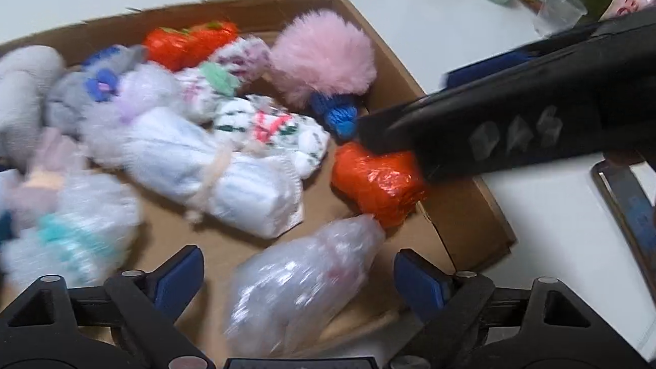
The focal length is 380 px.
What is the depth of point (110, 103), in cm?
18.0
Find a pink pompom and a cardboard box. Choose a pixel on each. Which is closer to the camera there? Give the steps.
Pink pompom: at (320, 52), depth ≈ 21.0 cm
Cardboard box: at (471, 236), depth ≈ 17.9 cm
Depths: 17.9 < 21.0
Closer: cardboard box
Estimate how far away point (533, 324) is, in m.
0.066
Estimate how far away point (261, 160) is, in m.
0.179
